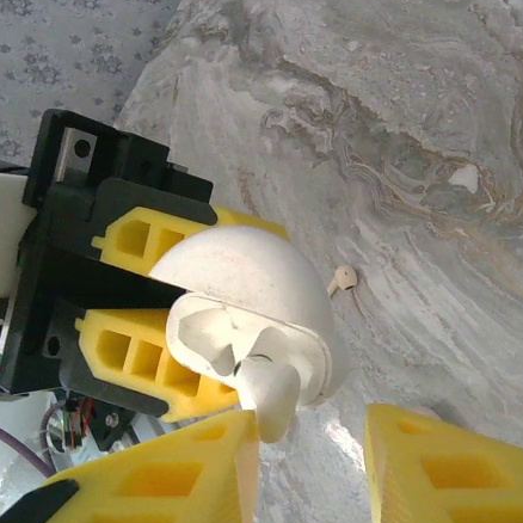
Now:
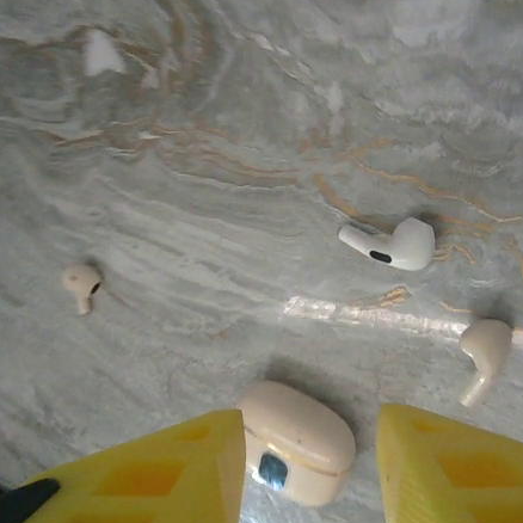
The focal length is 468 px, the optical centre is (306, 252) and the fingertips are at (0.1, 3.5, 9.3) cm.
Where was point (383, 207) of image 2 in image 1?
out of view
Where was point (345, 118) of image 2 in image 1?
out of view
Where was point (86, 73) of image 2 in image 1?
[448, 180]
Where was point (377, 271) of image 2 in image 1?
out of view
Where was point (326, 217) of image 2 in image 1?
out of view
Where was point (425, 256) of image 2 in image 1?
out of view
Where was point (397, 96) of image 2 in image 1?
out of view
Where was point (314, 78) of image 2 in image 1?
out of view
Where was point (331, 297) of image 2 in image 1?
[516, 388]
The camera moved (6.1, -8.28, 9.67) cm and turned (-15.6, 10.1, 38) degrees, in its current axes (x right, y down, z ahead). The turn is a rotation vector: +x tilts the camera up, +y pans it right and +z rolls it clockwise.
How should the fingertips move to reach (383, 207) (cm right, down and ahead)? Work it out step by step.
Same point in image 1: out of view, so can't triangulate
Estimated depth ≈ 15.6 cm
Right of the camera = (x − centre x) × depth / focal length = (383 − 306) × 15.6 / 468 = 2.6 cm
Down from the camera = (y − centre y) × depth / focal length = (207 − 252) × 15.6 / 468 = -1.5 cm
Offset = (right, down, depth) − fingertips = (2.6, -1.5, 15.6) − (0.1, 3.5, 9.3) = (2.5, -5.0, 6.3) cm
Is that point where the fingertips would close? no
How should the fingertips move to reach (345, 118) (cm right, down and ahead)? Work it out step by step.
Same point in image 1: out of view, so can't triangulate
Estimated depth ≈ 15.3 cm
Right of the camera = (x − centre x) × depth / focal length = (345 − 306) × 15.3 / 468 = 1.3 cm
Down from the camera = (y − centre y) × depth / focal length = (118 − 252) × 15.3 / 468 = -4.4 cm
Offset = (right, down, depth) − fingertips = (1.3, -4.4, 15.3) − (0.1, 3.5, 9.3) = (1.2, -7.9, 6.0) cm
Is that point where the fingertips would close? no
